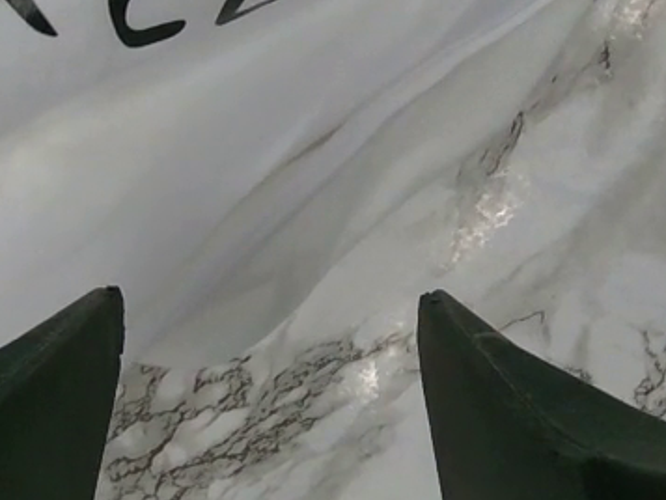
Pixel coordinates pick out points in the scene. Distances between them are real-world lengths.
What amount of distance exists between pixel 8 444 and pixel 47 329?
30 mm

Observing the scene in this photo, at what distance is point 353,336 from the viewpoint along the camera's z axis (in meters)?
0.24

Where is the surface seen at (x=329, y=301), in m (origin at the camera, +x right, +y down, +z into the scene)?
(-0.001, 0.016, 0.239)

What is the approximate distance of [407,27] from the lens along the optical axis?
8.33 inches

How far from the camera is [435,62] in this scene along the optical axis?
8.49 inches

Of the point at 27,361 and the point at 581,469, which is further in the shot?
the point at 27,361

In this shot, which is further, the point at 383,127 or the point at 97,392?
the point at 383,127

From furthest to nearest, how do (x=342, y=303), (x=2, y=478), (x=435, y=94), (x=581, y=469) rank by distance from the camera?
(x=342, y=303), (x=435, y=94), (x=2, y=478), (x=581, y=469)

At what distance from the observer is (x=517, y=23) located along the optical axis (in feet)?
0.70

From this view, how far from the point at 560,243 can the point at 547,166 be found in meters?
0.03

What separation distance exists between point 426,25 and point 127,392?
15.4cm

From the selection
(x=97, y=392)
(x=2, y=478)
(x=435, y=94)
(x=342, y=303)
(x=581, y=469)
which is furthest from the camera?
(x=342, y=303)

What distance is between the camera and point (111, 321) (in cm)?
14.0

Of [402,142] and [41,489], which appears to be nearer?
[41,489]

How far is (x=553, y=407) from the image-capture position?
0.290 ft

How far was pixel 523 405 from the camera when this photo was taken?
0.09m

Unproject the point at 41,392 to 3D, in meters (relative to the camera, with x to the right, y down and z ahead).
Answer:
(-0.041, 0.020, 0.102)

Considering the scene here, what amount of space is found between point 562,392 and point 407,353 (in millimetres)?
154

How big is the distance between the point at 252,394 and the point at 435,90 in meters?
0.12

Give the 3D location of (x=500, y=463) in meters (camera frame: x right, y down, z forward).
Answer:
(0.021, 0.027, 0.093)

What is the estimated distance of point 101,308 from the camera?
0.13 metres

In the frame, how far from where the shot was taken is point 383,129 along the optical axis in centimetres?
22.1

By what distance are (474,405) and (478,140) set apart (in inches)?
5.22
